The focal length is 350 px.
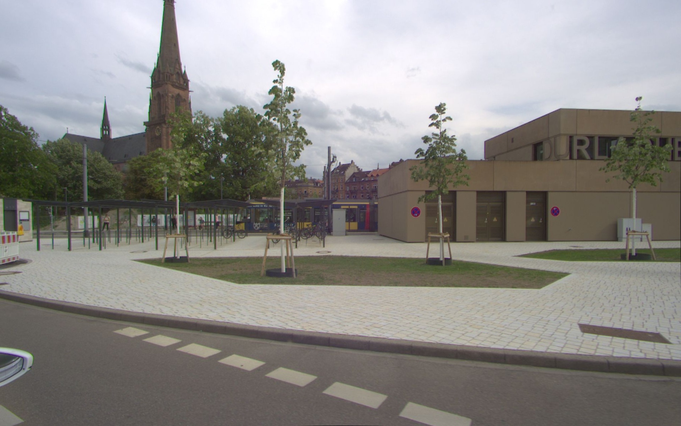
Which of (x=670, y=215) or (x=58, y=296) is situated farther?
(x=670, y=215)

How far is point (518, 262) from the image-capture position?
1271cm

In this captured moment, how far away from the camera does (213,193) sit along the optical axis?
207 feet

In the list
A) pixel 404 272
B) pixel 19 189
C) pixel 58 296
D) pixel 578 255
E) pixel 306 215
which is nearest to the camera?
pixel 58 296

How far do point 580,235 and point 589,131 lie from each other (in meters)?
5.89

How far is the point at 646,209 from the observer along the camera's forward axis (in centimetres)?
2079

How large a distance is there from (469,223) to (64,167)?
73.7 metres

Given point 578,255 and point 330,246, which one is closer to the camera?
point 578,255

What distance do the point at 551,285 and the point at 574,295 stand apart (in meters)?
1.29

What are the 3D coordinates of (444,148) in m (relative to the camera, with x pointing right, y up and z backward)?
(3.97, 2.58, -13.26)

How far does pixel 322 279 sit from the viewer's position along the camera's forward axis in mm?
9186

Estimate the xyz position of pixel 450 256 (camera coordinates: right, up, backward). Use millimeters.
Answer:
(4739, -1548, -15016)

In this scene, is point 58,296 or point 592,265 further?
point 592,265

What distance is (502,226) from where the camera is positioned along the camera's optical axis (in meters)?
20.4

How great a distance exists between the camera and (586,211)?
2049 cm

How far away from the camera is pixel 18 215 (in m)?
23.4

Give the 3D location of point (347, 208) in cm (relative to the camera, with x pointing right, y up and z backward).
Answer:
(62, 94, -3233)

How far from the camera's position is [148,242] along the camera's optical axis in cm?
2170

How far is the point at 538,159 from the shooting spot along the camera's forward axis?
22.9m

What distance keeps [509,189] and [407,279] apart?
45.6 feet

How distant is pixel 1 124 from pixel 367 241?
72.7 m

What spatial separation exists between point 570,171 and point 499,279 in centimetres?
1509

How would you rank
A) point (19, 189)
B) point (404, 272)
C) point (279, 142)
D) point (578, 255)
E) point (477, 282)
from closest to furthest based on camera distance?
1. point (477, 282)
2. point (279, 142)
3. point (404, 272)
4. point (578, 255)
5. point (19, 189)
